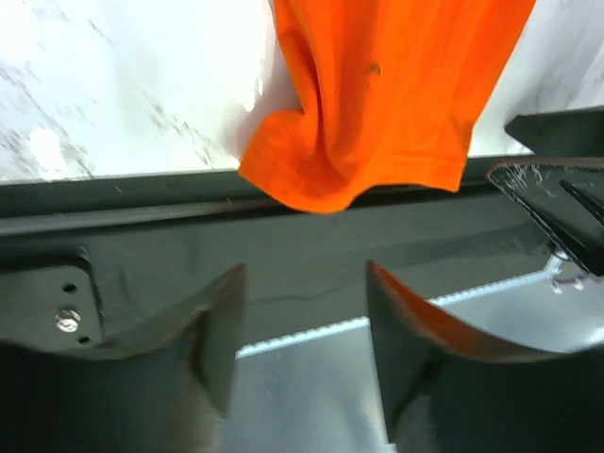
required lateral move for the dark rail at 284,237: left
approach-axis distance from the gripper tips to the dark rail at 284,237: 68 millimetres
